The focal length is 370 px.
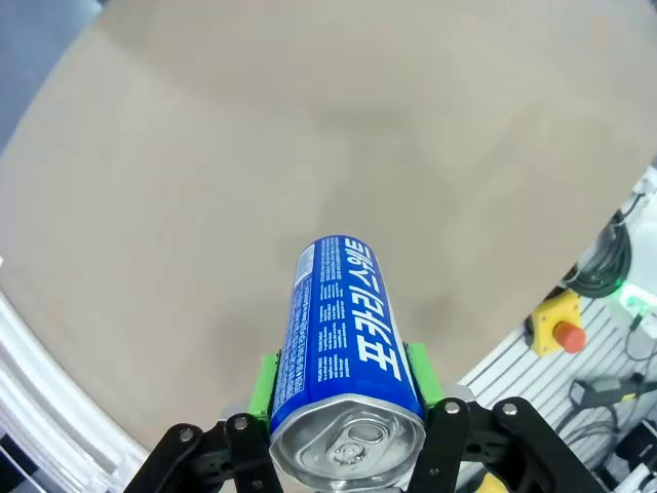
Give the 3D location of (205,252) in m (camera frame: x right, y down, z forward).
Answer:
(-0.128, -0.013, 0.351)

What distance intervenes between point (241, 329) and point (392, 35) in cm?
33.1

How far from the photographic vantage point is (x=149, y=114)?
323 millimetres

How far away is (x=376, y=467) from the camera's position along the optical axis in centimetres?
11.0

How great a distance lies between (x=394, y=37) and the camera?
1.024 ft

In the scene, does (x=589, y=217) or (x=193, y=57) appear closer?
(x=193, y=57)

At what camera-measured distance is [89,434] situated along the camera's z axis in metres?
0.39

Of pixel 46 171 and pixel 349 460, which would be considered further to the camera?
pixel 46 171

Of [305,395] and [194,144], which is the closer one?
[305,395]

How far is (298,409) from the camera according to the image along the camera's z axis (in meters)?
0.10

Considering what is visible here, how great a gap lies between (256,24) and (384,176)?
20.0 centimetres

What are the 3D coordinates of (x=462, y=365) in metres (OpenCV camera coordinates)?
(0.138, 0.109, 0.378)

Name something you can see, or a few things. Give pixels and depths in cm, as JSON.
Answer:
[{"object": "red stop button", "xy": [566, 335], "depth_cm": 42.2}, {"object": "can", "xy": [339, 329], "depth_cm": 12.5}]

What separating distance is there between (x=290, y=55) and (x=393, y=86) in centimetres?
10.4

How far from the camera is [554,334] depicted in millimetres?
451

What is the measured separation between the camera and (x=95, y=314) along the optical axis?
0.36 metres

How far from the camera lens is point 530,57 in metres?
0.31

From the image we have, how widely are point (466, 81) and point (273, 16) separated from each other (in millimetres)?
201
